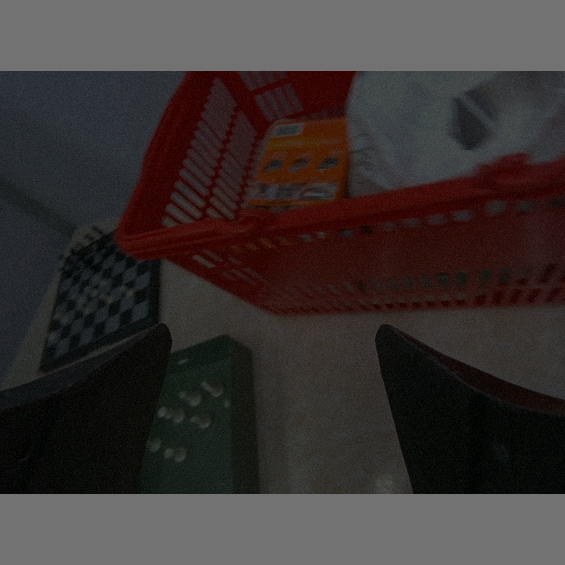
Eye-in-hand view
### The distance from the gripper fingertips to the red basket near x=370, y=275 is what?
19.2 cm.

